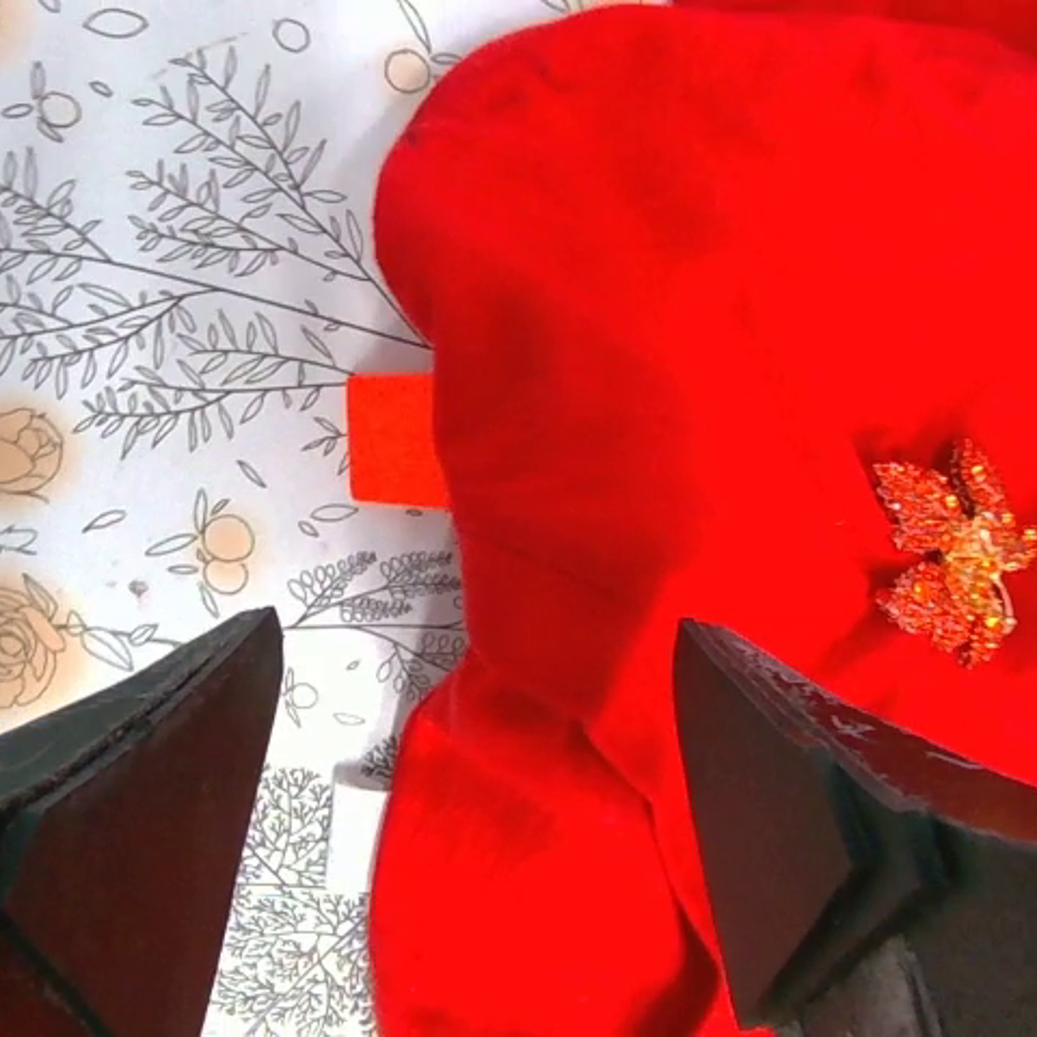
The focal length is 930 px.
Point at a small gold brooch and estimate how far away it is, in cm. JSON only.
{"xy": [947, 603], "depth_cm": 18.6}
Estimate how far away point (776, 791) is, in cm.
9.7
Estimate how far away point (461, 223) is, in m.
0.17
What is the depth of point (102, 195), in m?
0.17
